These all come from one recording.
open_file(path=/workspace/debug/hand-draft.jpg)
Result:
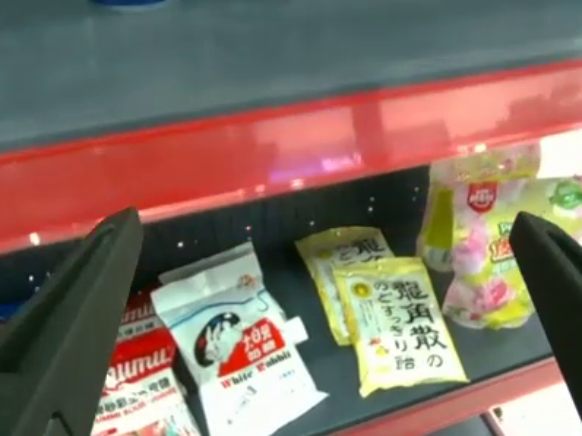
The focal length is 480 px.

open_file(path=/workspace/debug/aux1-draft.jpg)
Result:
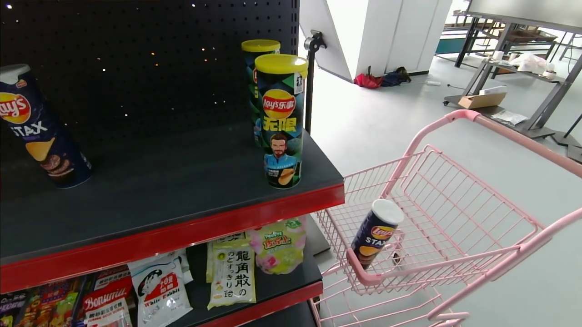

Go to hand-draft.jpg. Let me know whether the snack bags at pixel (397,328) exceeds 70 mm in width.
yes
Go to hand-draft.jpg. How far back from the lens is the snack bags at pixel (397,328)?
599 mm
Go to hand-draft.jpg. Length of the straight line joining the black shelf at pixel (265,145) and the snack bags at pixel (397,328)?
430 mm
